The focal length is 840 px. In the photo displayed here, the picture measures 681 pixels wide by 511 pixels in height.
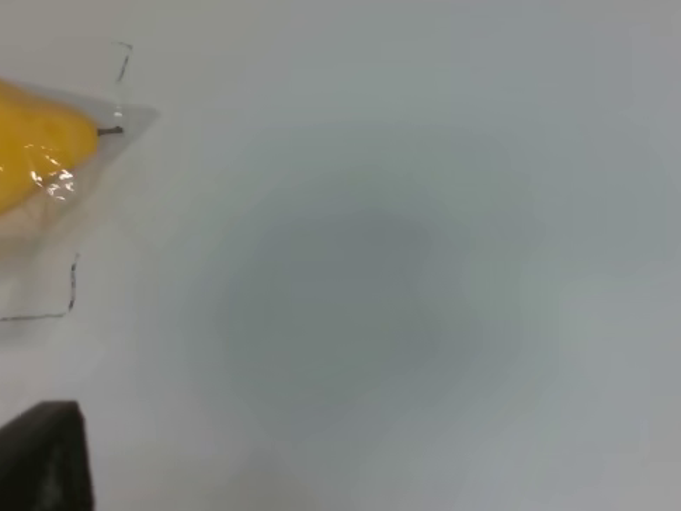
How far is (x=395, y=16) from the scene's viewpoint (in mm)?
598

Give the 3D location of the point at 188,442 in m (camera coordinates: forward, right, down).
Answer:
(0.399, -0.070, 0.087)

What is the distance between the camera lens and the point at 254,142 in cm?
52.3

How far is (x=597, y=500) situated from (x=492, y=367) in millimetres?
79

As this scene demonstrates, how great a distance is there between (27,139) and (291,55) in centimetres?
18.3

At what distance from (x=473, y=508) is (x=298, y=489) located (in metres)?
0.08

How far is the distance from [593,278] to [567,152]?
0.315 feet

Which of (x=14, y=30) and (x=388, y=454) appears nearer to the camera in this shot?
(x=388, y=454)

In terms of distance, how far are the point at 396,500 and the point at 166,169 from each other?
0.805 ft

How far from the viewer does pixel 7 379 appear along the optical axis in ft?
1.40

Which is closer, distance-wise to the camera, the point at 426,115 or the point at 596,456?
the point at 596,456

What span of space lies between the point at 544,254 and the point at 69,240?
263mm

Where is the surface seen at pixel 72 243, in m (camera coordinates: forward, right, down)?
(0.479, -0.149, -0.007)

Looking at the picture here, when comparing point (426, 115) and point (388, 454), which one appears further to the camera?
point (426, 115)

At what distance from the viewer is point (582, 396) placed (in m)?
0.41

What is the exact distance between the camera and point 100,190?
502mm

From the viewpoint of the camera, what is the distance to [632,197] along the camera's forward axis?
48.4 cm

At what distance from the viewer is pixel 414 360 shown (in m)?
0.42

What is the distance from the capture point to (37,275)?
0.47 meters

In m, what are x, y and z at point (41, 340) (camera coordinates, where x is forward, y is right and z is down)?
(0.441, -0.152, 0.043)

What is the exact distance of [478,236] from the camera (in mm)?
470
